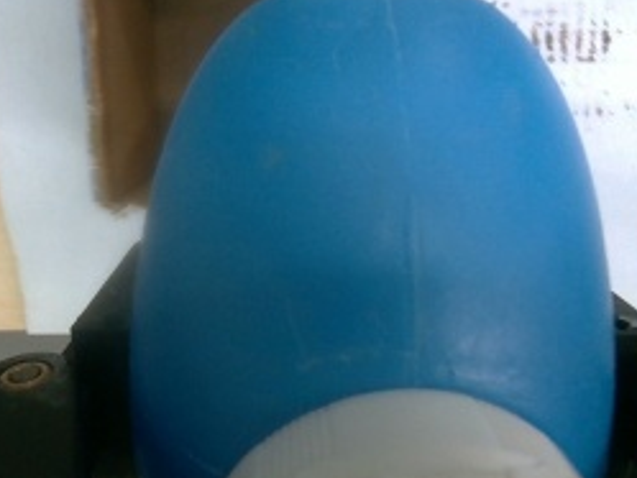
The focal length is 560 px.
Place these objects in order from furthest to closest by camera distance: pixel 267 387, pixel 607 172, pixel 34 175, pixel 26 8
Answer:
pixel 607 172, pixel 34 175, pixel 26 8, pixel 267 387

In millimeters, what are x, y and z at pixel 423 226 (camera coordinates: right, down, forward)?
(12, -1, 64)

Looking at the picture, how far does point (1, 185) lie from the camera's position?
43.1cm

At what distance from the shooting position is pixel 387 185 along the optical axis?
0.065 m

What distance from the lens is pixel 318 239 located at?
6.3cm

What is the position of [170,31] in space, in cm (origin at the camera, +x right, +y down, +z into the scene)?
(-11.2, -15.7, 40.7)

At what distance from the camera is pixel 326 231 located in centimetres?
6.3

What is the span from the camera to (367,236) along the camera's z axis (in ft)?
0.208

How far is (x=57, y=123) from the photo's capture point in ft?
1.381

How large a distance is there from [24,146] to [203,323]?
1.412ft

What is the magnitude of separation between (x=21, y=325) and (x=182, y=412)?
1.530ft

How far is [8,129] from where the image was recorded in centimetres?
42.0

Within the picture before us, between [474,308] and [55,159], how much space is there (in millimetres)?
436

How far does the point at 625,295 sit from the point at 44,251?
49.9 cm

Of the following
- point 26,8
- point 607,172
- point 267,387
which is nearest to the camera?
point 267,387

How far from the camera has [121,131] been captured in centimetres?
30.3

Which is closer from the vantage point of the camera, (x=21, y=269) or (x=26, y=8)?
(x=26, y=8)

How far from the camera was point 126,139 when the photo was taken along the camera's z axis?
0.316 metres

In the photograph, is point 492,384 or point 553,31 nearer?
point 492,384

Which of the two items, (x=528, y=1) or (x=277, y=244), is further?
(x=528, y=1)

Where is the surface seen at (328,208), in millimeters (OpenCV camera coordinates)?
(1, -4, 64)

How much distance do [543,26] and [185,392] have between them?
460mm

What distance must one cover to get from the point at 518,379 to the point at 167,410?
0.041 meters
